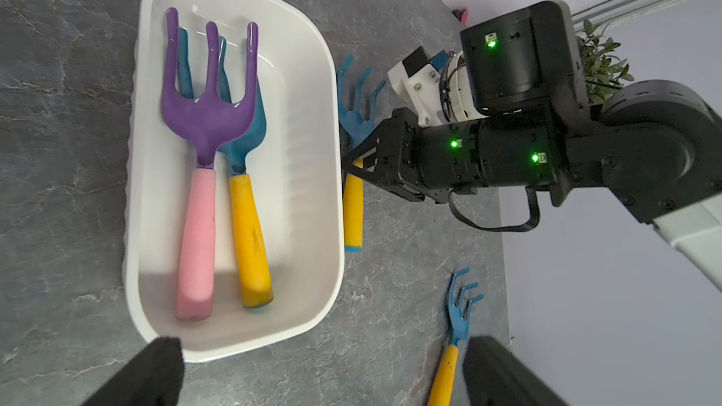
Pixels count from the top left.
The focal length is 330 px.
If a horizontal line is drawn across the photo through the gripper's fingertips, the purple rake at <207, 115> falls above it.
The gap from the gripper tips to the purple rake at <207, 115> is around 204 mm.
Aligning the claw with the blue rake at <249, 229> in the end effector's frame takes 55 mm left and 77 mm down.
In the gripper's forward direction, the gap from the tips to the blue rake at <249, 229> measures 158 mm.
